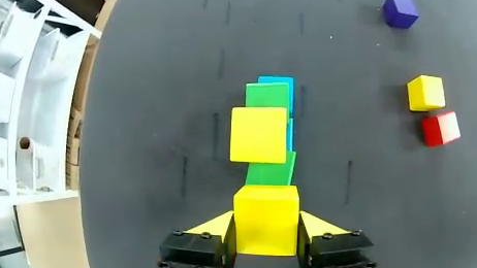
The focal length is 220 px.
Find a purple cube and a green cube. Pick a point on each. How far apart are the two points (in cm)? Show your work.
Purple cube: at (399, 8), depth ≈ 17.6 cm
Green cube: at (273, 174), depth ≈ 14.3 cm
Difference across the image ≈ 21.5 cm
Depth difference = 17.6 - 14.3 = 3.3 cm
Straight-line distance = sqrt(difference across the image^2 + depth difference^2) = sqrt(21.5^2 + 3.3^2) = 21.8 cm
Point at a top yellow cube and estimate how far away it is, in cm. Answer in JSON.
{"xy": [424, 89], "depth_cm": 16.5}
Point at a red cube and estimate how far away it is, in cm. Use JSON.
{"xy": [440, 128], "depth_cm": 16.0}
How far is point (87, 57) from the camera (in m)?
1.098
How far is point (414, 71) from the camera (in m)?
0.198
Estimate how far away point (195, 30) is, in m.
0.227
